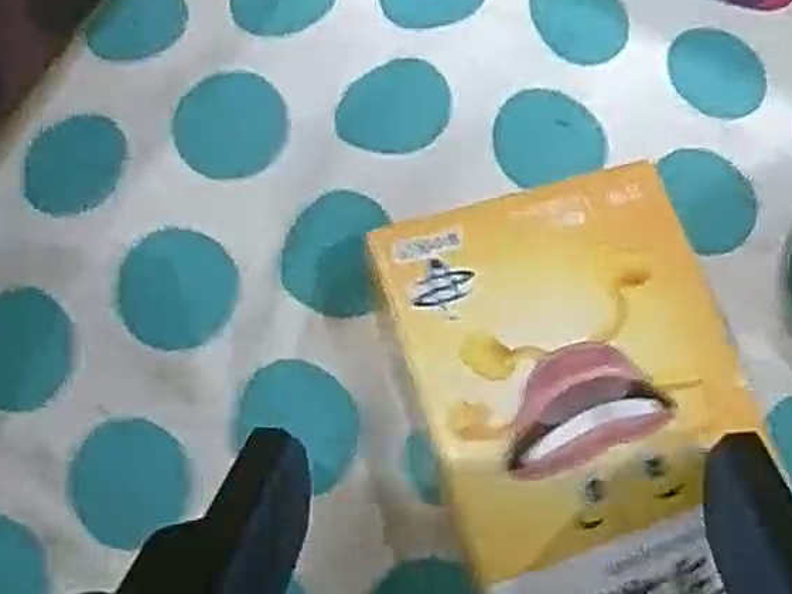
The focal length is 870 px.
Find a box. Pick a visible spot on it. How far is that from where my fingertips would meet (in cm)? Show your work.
Where the fingertips would meet: at (500, 432), depth ≈ 13.1 cm
Box: at (569, 357), depth ≈ 12.4 cm
Ahead = object depth - fingertip depth = 12.4 - 13.1 = -0.7 cm
Right of the fingertips ≈ 1.0 cm
Down from the fingertips ≈ -1.3 cm
Distance = √(ahead² + right² + down²) = √((-0.7)² + 1.0² + (-1.3)²) = 1.8 cm
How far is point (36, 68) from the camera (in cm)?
16.0
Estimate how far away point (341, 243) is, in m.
0.159
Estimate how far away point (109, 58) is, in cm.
16.9
